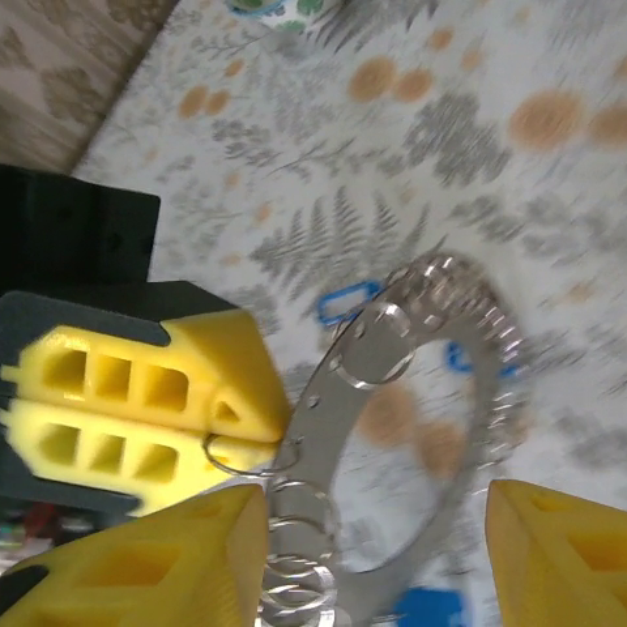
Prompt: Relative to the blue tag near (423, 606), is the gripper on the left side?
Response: yes

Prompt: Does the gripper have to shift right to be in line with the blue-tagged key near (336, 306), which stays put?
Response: no

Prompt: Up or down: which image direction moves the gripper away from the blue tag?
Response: up

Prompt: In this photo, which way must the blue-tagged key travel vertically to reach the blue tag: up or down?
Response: down

